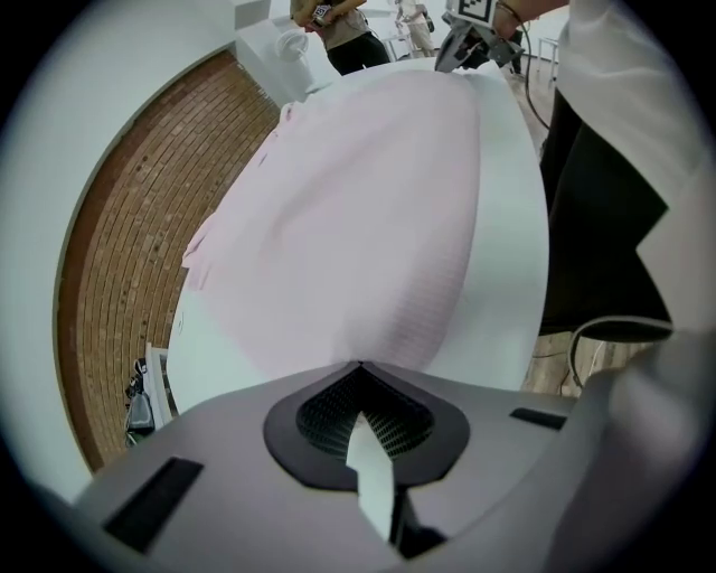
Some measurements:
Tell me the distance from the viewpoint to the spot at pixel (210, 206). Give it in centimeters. I'd estimate 92.0 cm.
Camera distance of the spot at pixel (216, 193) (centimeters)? Roughly 92.3 cm.
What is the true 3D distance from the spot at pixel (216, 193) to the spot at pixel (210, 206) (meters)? Straight line: 0.107 m.
